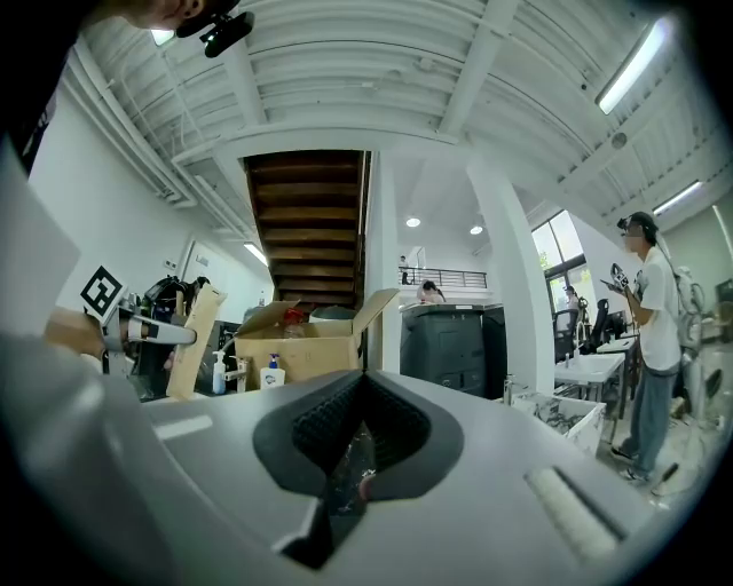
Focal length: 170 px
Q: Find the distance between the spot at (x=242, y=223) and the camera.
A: Close to 87.6 in.
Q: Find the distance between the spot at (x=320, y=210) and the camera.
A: Close to 72.6 in.
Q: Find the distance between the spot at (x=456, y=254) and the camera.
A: Close to 244.8 in.
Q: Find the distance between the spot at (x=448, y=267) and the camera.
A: Close to 241.7 in.
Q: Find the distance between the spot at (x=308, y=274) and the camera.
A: Close to 93.5 in.
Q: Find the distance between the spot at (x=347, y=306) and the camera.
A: Close to 108.3 in.
